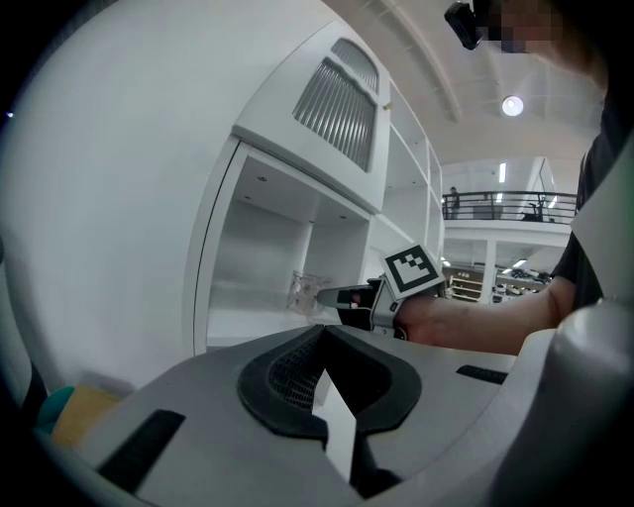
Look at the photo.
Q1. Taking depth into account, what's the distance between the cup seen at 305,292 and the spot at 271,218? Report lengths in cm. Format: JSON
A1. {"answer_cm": 24.0}

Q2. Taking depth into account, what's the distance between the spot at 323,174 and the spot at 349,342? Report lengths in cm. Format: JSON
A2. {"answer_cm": 21.8}

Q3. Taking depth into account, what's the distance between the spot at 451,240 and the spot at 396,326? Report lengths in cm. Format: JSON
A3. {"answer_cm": 448.6}

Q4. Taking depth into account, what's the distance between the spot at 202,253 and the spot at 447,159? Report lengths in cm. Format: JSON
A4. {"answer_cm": 576.5}

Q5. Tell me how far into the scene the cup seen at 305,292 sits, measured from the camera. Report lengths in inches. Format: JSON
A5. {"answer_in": 12.2}

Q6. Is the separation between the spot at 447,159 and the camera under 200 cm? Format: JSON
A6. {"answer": false}

